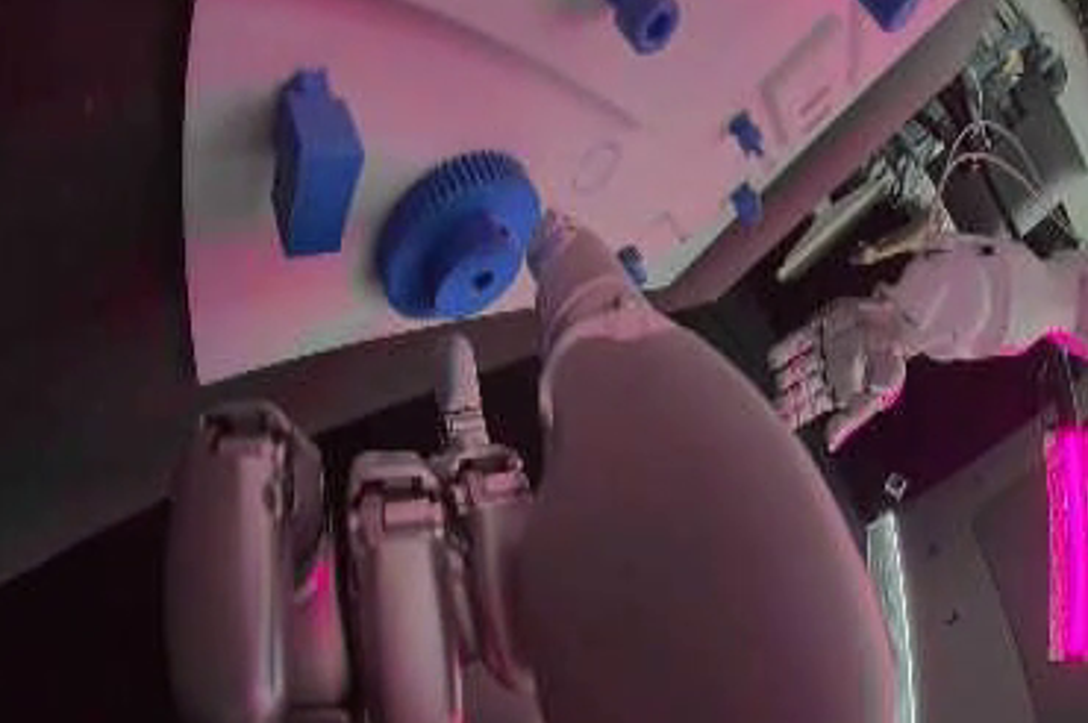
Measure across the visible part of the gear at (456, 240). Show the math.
Actual span ≈ 5.9 cm
Opposite edges: (390, 307), (527, 170)
Span in the image = √((527 - 390)² + (307 - 170)²) = 194 px
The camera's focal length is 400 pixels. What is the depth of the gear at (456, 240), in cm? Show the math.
Depth = focal length · actual span / span in the image = 400 · 5.9 / 194 = 12.2 cm
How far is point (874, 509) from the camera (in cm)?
228.8
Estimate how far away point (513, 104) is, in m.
0.107
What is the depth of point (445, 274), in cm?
11.8
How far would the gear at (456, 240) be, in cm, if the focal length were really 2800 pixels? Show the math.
Depth = focal length · actual span / span in the image = 2800 · 5.9 / 194 = 85.2 cm
